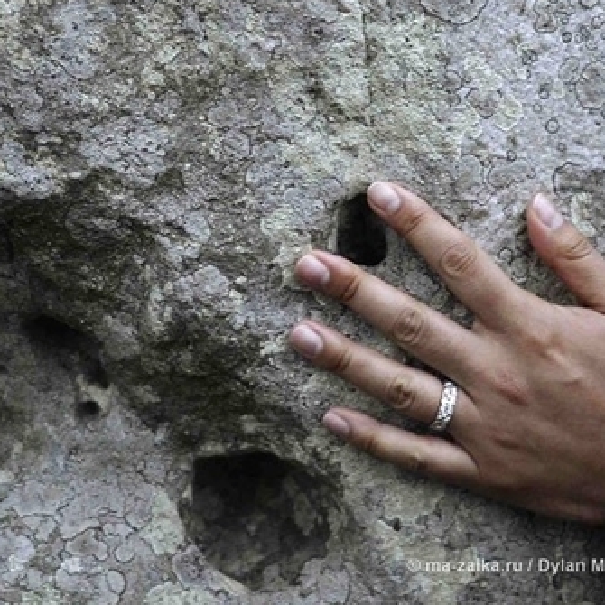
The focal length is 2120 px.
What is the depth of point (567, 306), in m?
0.882
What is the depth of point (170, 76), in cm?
86.3
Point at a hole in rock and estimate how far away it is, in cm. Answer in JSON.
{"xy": [257, 517], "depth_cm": 92.4}
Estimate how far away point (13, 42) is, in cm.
85.7
